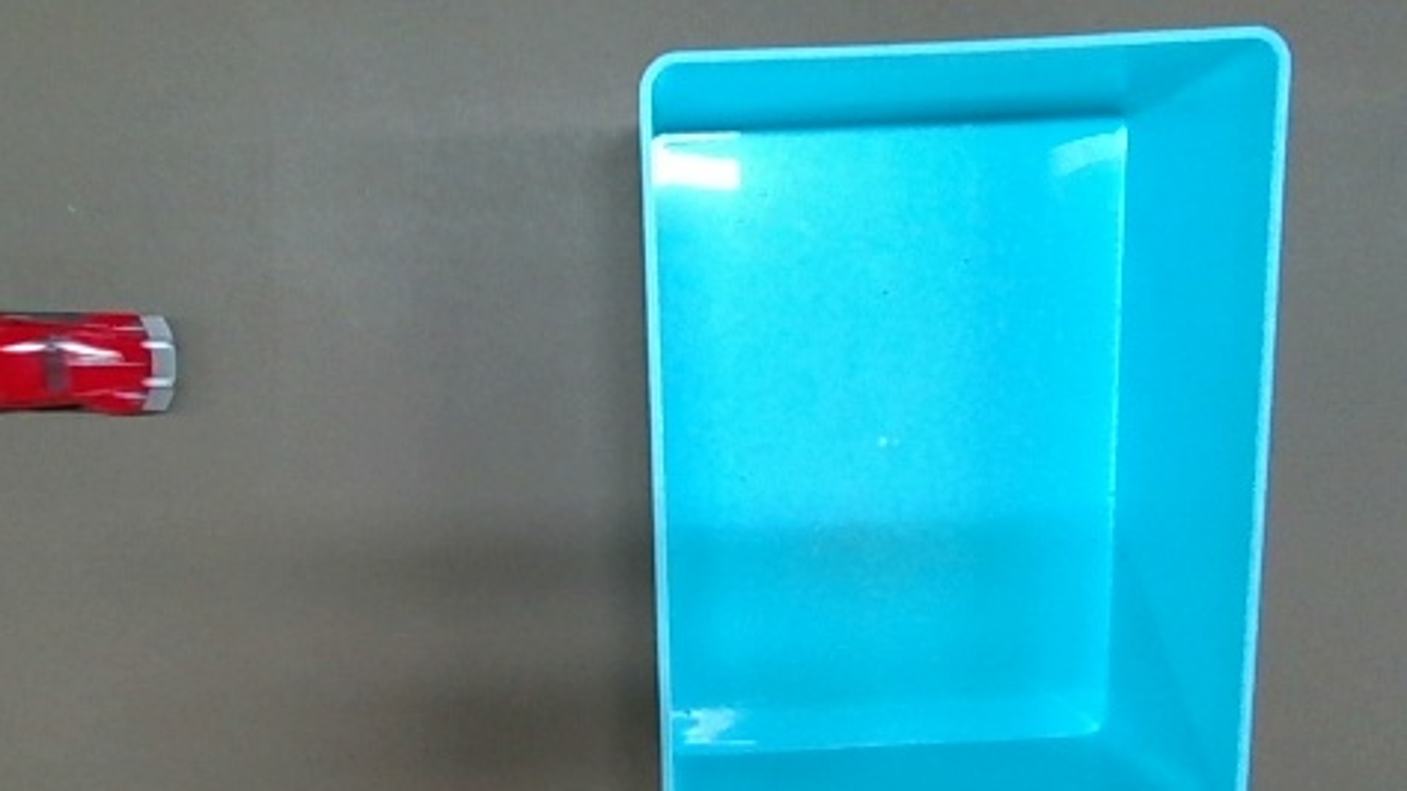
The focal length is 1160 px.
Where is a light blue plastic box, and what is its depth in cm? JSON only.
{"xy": [965, 278], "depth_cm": 53.5}
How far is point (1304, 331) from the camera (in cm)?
53.9
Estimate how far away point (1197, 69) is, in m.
0.454
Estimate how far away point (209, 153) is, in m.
0.523
